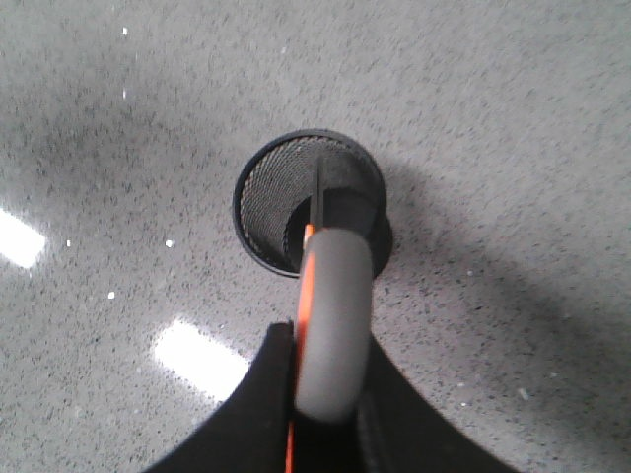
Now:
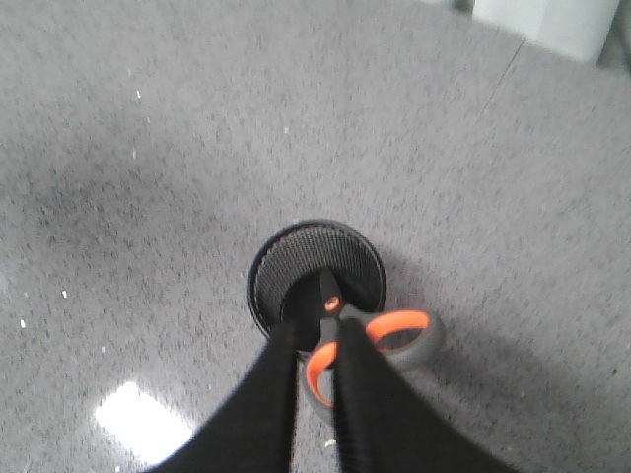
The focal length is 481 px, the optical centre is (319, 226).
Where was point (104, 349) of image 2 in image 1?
[112, 295]
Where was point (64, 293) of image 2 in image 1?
[68, 242]
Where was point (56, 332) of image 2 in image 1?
[62, 284]
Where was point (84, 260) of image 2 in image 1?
[84, 208]
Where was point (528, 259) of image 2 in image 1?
[568, 165]
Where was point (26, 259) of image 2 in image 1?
[27, 211]
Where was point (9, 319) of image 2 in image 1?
[17, 272]
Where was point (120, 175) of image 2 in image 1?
[113, 118]
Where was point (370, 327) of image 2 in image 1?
moved
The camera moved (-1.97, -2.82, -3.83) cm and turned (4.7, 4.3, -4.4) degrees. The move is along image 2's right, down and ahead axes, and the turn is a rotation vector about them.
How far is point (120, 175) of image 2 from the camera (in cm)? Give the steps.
In image 1: (113, 118)
Lens distortion: small
Without the rotation = (113, 118) rotated by (-4.7, -4.3, 4.4) degrees = (80, 139)
Disparity in x = 80 - 120 = -40 px
Pixels from centre = 80 - 319 = -239 px
Depth = (focal length * move right - pixels from centre * move ahead) / disparity = (481 * (-1.97) - (-239) * (-3.83)) / (-40) = (-947.57 - 915.37) / (-40) = -1862.94 / (-40) = 46.6 cm
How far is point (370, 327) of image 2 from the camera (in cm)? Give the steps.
In image 1: it moved, so can't triangulate
Depth ~ 25.4 cm
